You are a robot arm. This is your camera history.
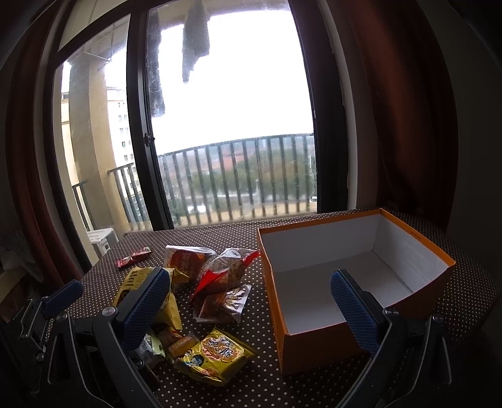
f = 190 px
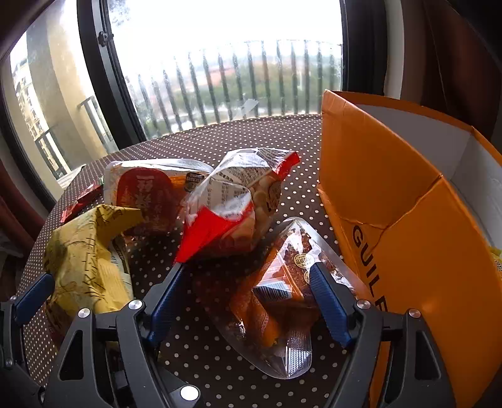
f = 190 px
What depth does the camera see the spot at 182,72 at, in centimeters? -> Approx. 45.3 centimetres
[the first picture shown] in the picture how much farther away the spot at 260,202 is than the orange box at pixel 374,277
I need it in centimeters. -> Approx. 55.1 centimetres
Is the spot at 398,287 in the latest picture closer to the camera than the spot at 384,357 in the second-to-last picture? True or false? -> False
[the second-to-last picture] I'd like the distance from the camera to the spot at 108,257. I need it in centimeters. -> Approx. 55.9 centimetres
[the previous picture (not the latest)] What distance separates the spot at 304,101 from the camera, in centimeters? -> Approx. 69.1 centimetres
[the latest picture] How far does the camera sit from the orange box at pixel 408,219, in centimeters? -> Approx. 7.3 centimetres
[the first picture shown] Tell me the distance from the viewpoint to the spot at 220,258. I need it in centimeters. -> Approx. 39.1 centimetres
